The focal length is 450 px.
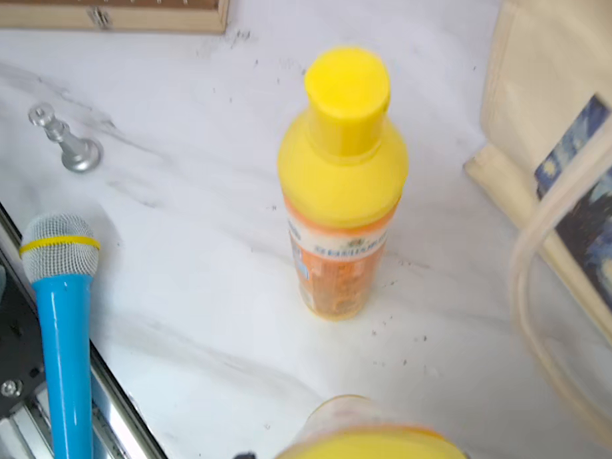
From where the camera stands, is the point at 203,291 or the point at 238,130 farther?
the point at 238,130

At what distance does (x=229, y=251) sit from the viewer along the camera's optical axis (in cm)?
37.9

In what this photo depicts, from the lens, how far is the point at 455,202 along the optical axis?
15.19 inches

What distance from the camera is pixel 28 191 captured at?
409mm

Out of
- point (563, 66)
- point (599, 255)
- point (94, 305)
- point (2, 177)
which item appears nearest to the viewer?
point (563, 66)

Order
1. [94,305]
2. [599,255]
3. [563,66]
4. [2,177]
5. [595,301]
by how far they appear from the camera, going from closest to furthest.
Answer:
[563,66] < [599,255] < [595,301] < [94,305] < [2,177]

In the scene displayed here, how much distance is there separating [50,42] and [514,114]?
0.445m

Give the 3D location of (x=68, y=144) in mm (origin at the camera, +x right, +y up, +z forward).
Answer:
(-193, 66, 387)

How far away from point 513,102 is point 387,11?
0.243 meters

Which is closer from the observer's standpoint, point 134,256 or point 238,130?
point 134,256

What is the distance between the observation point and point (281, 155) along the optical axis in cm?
18.3

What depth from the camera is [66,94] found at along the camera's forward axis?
17.53 inches

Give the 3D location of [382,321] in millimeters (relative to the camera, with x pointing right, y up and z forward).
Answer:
(62, -68, 352)

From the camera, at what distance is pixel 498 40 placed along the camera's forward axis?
258 millimetres

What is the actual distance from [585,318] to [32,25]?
574 mm

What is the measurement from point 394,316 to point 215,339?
0.141 meters

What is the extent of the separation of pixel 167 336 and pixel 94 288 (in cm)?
7.3

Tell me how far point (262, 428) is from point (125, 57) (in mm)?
352

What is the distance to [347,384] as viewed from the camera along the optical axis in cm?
33.6

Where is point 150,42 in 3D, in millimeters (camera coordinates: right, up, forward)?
(-153, 175, 465)

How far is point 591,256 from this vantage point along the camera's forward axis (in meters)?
0.265

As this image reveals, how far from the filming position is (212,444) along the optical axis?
0.328 metres

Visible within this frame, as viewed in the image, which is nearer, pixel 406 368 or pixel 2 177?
pixel 406 368
